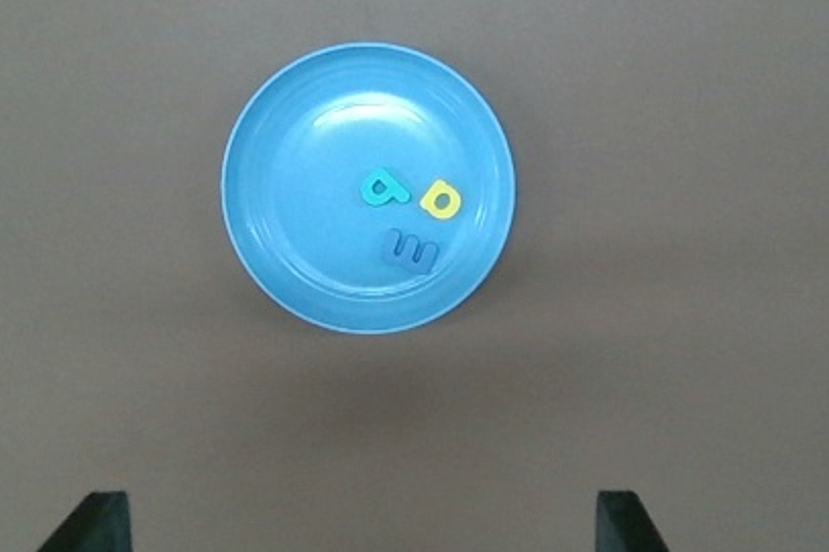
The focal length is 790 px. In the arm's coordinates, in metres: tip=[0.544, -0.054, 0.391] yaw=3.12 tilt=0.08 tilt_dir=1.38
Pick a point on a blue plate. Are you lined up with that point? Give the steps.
Blue plate: at (371, 190)
Spot straight below the gripper: (408, 206)
Gap right in the picture ~ -0.025 m
Gap up in the picture ~ 0.012 m
Picture right, in the arm's axes = (cos(yaw), sin(yaw)) = (cos(3.12), sin(3.12)) = (-1.000, 0.022)
Picture up, in the arm's axes = (-sin(yaw), cos(yaw)) = (-0.022, -1.000)
Move = gap right * picture right + gap up * picture up = -0.025 * (-1.000, 0.022) + 0.012 * (-0.022, -1.000) = (0.025, -0.013) m
New position = tip + move = (0.544, -0.054) + (0.025, -0.013) = (0.569, -0.067) m
Distance to move = sqrt(0.025**2 + (-0.013)**2) = 0.028 m
Lined up (within 0.02 m)? 0.028 >= 0.02, so no
